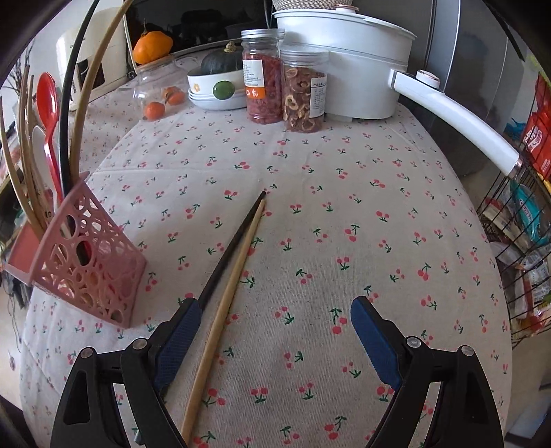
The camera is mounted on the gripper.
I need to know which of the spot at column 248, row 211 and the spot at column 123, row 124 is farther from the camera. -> The spot at column 123, row 124.
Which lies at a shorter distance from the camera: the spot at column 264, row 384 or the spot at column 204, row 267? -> The spot at column 264, row 384.
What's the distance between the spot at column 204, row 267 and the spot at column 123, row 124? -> Around 551 mm.
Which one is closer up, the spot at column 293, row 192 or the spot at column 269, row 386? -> The spot at column 269, row 386.
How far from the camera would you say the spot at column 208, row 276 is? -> Around 154 mm.
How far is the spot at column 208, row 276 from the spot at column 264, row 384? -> Around 87 mm.
